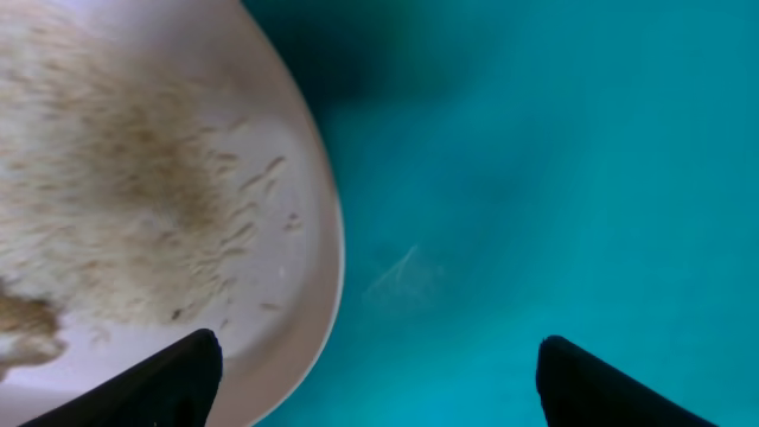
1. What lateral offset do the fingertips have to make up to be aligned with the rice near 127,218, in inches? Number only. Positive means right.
-2.9
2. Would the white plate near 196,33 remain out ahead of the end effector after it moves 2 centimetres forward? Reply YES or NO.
YES
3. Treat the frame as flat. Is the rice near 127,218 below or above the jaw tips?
above
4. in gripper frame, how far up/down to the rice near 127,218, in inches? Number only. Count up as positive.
0.9
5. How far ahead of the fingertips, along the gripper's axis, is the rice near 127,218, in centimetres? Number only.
2.9
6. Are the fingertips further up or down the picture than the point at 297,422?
up
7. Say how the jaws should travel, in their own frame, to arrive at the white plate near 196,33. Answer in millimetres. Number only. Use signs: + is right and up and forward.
[-45, 71, 35]
